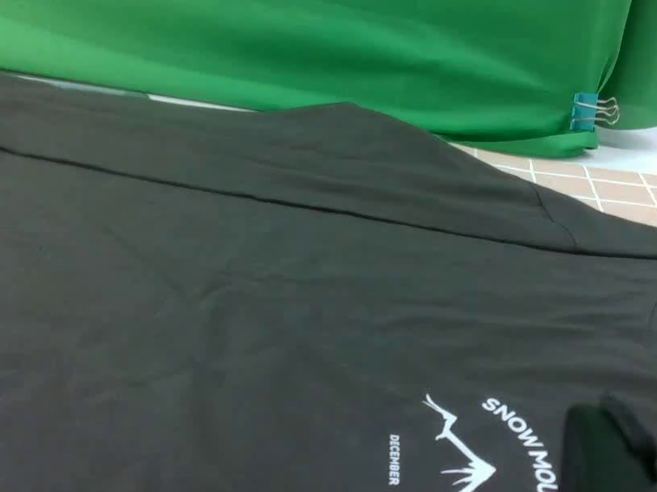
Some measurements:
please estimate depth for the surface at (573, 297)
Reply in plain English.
41.3 cm.

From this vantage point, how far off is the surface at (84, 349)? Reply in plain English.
36.2 cm from the camera.

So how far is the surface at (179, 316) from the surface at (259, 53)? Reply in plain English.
Roughly 31.5 cm.

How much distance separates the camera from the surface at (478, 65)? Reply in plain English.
The depth is 59.5 cm.

